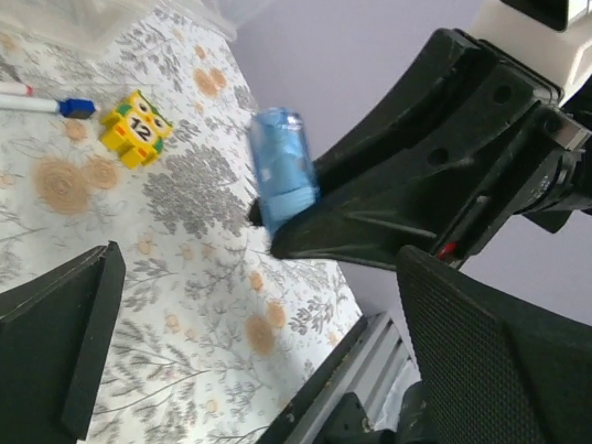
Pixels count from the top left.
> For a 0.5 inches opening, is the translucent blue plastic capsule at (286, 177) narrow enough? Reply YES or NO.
NO.
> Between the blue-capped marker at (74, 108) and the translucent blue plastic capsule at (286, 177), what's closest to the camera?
The translucent blue plastic capsule.
